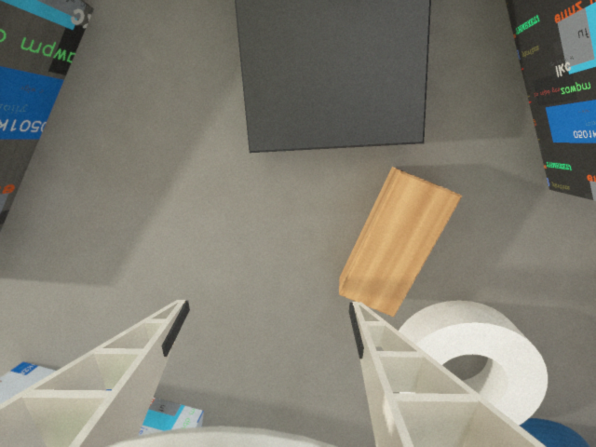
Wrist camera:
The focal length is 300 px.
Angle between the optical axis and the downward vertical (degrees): 17°
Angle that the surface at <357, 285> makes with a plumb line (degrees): 90°
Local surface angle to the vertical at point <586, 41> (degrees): 0°
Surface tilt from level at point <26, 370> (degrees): 90°
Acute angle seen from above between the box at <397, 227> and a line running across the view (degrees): 69°
